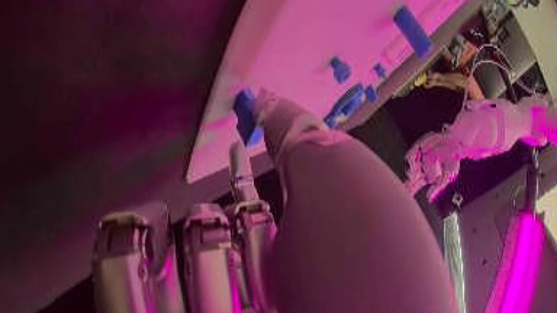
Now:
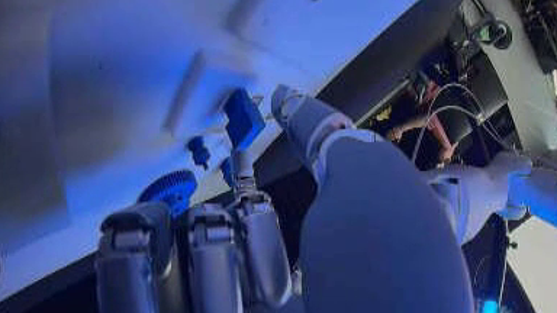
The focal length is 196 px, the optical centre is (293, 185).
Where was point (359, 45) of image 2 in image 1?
[440, 24]
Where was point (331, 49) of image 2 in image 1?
[432, 26]
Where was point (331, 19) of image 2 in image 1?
[439, 15]
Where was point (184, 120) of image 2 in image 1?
[393, 50]
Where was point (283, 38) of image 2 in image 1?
[427, 22]
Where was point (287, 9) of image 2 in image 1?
[434, 12]
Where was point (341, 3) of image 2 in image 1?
[445, 9]
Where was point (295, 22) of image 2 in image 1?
[432, 16]
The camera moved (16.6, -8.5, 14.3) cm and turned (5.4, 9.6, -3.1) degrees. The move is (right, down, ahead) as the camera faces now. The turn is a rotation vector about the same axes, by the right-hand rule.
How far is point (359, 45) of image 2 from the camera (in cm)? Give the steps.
Match in image 1: (440, 24)
Lens distortion: too large to triangulate
Depth: about 16.8 cm
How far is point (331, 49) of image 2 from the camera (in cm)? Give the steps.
Match in image 1: (432, 26)
Lens distortion: too large to triangulate
Depth: about 14.8 cm
